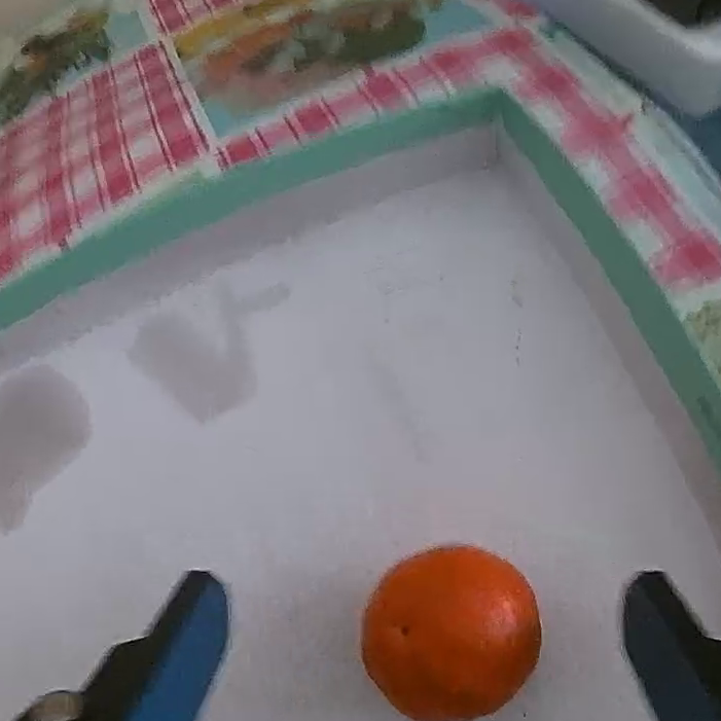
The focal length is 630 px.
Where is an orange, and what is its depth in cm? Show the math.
Location: (449, 624)
Edges: (362, 634), (540, 634)
Apparent size = 540 - 362 = 178 px
Actual size ≈ 3.4 cm
Distance from the camera = focal length × actual size / apparent size = 630 × 3.4 / 178 = 12.0 cm
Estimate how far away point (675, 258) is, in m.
0.171
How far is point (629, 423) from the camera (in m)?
0.151
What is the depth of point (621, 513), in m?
0.143
